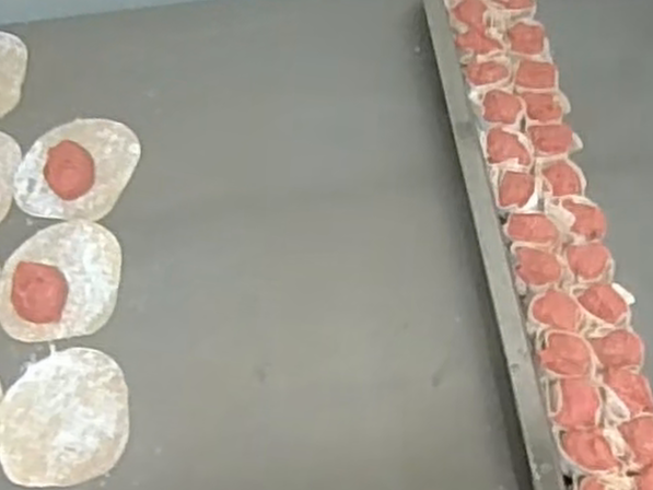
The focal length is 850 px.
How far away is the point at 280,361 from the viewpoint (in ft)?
1.770

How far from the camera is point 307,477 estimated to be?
51.3cm

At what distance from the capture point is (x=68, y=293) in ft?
1.847

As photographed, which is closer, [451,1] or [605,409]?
[605,409]

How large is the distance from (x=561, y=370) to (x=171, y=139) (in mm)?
315

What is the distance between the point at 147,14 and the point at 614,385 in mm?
448

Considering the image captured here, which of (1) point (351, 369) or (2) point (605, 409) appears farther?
(1) point (351, 369)

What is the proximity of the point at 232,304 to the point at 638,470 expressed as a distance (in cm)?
26.4

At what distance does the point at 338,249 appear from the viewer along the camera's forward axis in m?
0.570

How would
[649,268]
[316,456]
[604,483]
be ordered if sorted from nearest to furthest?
[604,483] < [316,456] < [649,268]

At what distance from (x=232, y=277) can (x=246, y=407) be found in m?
0.088

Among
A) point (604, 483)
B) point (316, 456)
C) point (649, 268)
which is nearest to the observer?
point (604, 483)

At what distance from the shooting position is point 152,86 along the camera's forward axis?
63.7cm

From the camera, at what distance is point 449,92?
0.568 metres

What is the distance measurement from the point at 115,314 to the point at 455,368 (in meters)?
0.223

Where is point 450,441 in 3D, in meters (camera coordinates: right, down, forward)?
(0.075, 0.119, 0.519)

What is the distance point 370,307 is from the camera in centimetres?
55.1

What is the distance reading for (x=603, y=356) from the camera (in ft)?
1.639

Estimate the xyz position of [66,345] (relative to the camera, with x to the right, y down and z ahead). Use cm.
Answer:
(-16.7, 6.4, 55.2)

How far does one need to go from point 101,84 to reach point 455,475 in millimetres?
380

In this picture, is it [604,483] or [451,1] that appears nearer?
[604,483]

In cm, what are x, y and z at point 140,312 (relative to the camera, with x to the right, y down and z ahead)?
(-12.1, 4.4, 56.0)

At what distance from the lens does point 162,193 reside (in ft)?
1.967
